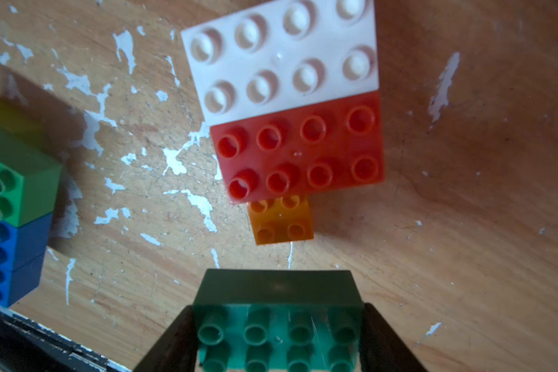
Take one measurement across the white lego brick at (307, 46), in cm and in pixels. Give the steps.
True size: about 6.5 cm
Opposite edges: (192, 75), (375, 29)
Size in pixels = sqrt((375 - 192)^2 + (75 - 29)^2) = 189 px
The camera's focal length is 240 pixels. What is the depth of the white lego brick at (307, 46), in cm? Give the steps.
Depth = focal length * true size / size in pixels = 240 * 6.5 / 189 = 8.3 cm
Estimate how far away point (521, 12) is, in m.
0.101
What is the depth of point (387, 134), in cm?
12.3
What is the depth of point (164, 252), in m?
0.167
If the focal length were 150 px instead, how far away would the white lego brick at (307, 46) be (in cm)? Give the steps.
Depth = focal length * true size / size in pixels = 150 * 6.5 / 189 = 5.2 cm
